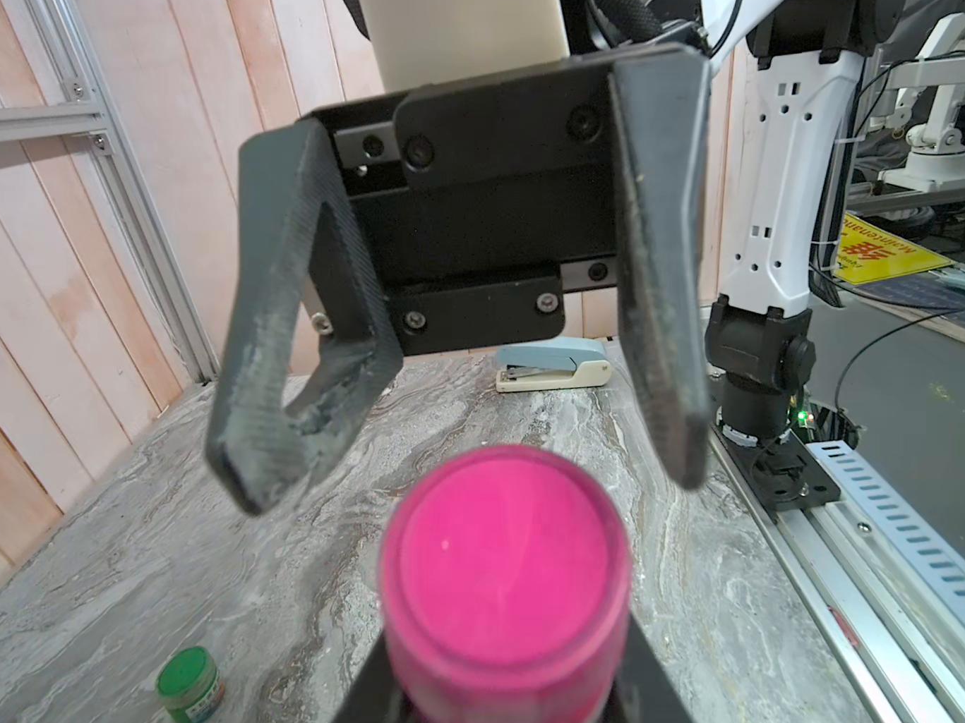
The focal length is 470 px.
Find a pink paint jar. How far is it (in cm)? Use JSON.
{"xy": [506, 582], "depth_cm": 6.0}
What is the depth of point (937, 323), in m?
0.627
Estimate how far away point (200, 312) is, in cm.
72.9
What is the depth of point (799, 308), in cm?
41.4
